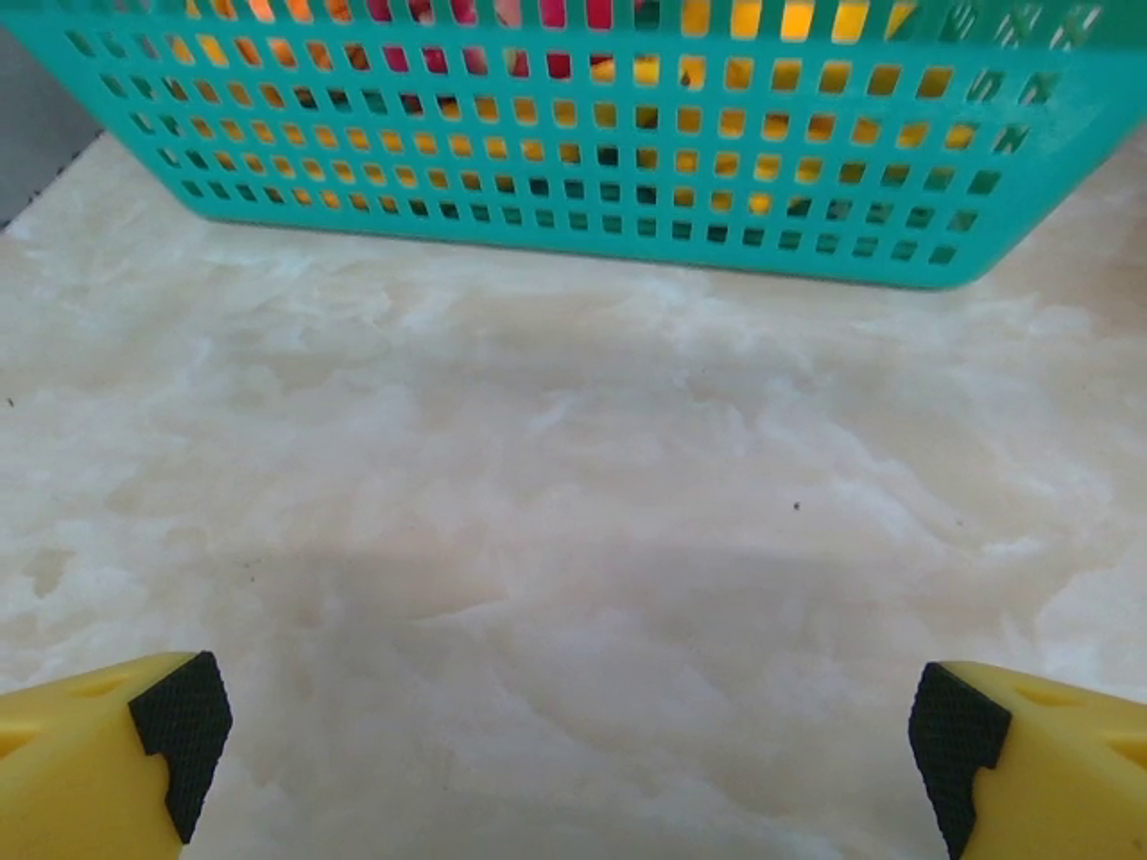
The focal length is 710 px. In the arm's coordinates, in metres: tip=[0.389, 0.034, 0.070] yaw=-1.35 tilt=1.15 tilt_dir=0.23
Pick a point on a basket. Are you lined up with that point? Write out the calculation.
Basket: at (538, 180)
Going straight down, the gripper lands at: (574, 799)
Error right in the picture: about -0.010 m
Error up in the picture: about 0.164 m
Picture right, in the arm's axes = (cos(yaw), sin(yaw)) = (cos(-1.35), sin(-1.35)) = (0.219, -0.976)
Picture up, in the arm's axes = (-sin(yaw), cos(yaw)) = (0.976, 0.219)
Move = error right * picture right + error up * picture up = -0.010 * (0.219, -0.976) + 0.164 * (0.976, 0.219) = (0.158, 0.046) m
New position = tip + move = (0.389, 0.034) + (0.158, 0.046) = (0.547, 0.080) m
Length of the move = sqrt(0.158^2 + 0.046^2) = 0.165 m
Lined up (within 0.02 m)? 0.165 >= 0.02, so no
